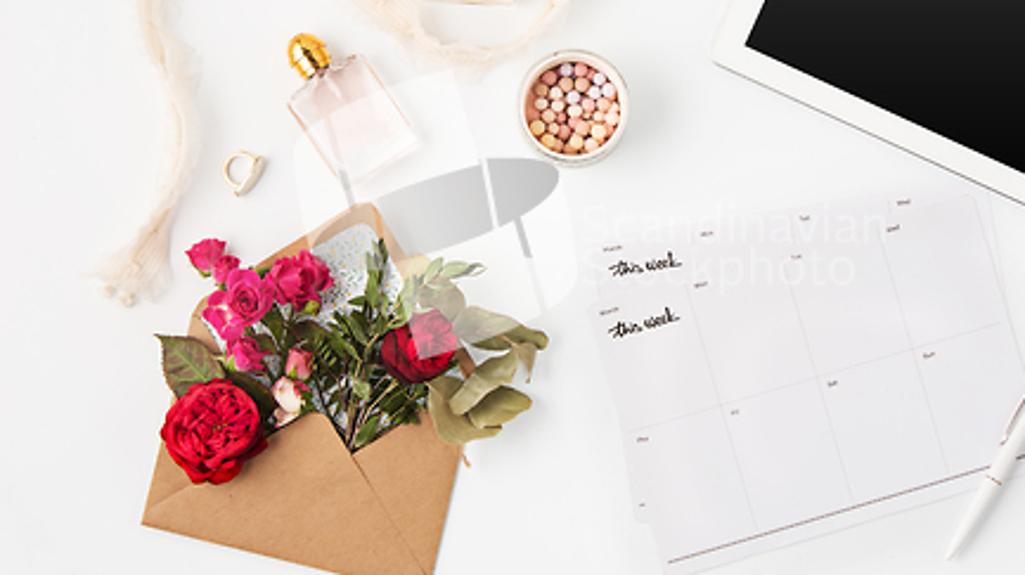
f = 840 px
If I'm looking through this camera, how far away is the small perfume bottle seen at <346, 112>?
A. 35.0 cm
B. 23.4 cm
C. 52.3 cm
C. 52.3 cm

How far off is the glass jar of makeup pearls seen at <574, 107> from whoever took this picture?
A. 51.2 cm
B. 23.8 cm
A. 51.2 cm

Next: depth of the white paper page seen at <794, 417> minus depth of the red rose seen at <214, 431>.
A. 7.3 cm
B. 2.3 cm
C. 4.1 cm
A. 7.3 cm

For this image, determine the depth of point <155, 39>.
A. 108.1 cm
B. 25.5 cm
C. 52.5 cm
C. 52.5 cm

What depth would a depth sensor at the camera report for the kraft paper envelope seen at <323, 483>?
A. 11.7 cm
B. 50.4 cm
C. 5.6 cm
D. 24.3 cm
B. 50.4 cm

In this picture, how far from the camera is the white pen seen at <1009, 450>?
A. 81.3 cm
B. 53.6 cm
B. 53.6 cm

Calculate the distance from the glass jar of makeup pearls seen at <574, 107> to the red rose seen at <214, 431>.
A. 27.4 cm
B. 17.9 cm
A. 27.4 cm

How far does the white paper page seen at <794, 417> sit from the small perfume bottle seen at <346, 112>?
A. 15.9 cm
B. 34.1 cm
B. 34.1 cm

